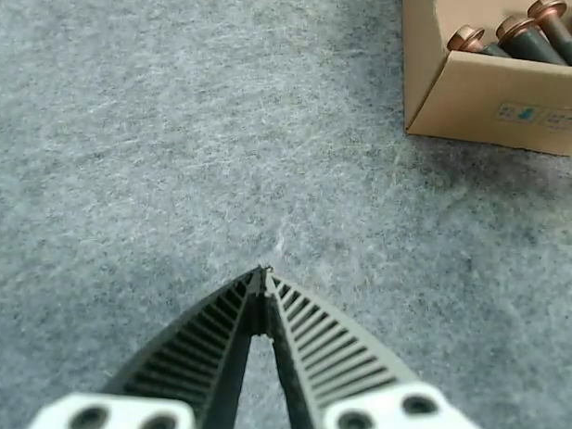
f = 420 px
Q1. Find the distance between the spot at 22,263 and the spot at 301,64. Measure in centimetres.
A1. 15.9 cm

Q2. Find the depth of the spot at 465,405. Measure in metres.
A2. 0.155 m

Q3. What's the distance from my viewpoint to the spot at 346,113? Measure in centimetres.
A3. 20.9 cm

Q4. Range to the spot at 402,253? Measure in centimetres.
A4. 17.9 cm

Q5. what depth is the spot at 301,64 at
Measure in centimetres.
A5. 22.0 cm

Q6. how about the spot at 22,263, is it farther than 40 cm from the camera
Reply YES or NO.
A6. NO

